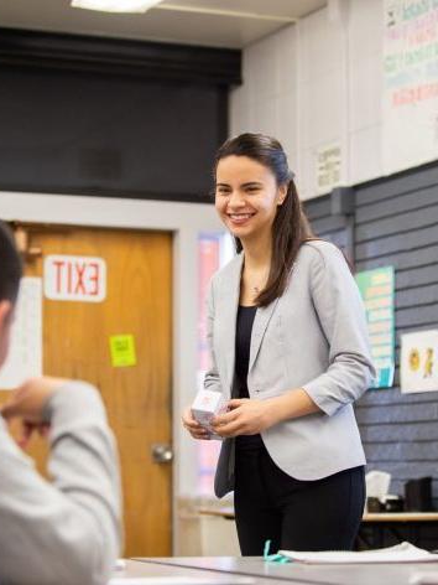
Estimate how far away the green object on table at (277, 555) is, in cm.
232.8
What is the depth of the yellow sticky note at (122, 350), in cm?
655.9
